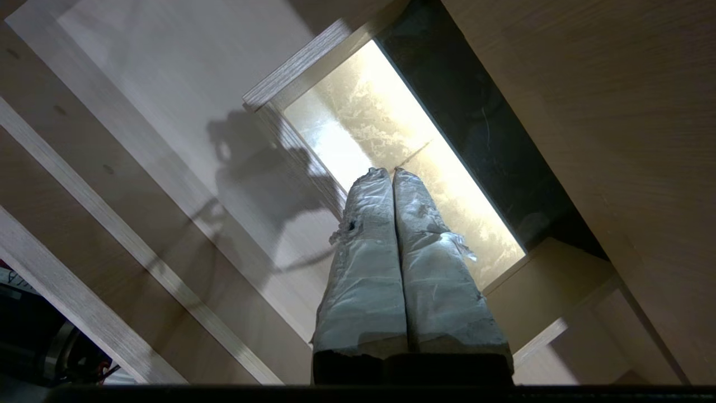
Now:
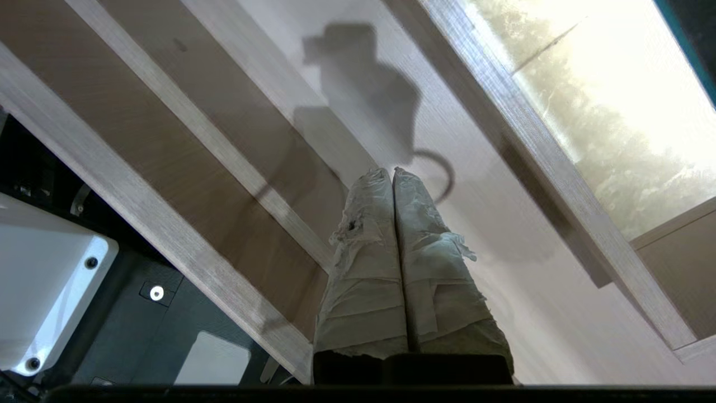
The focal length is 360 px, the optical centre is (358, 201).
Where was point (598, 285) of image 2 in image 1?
hidden
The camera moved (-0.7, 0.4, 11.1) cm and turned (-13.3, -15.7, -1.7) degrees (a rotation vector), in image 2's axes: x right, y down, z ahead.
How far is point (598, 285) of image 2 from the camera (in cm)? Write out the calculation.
In image 1: hidden, so can't triangulate
Depth by eye ≈ 41.8 cm
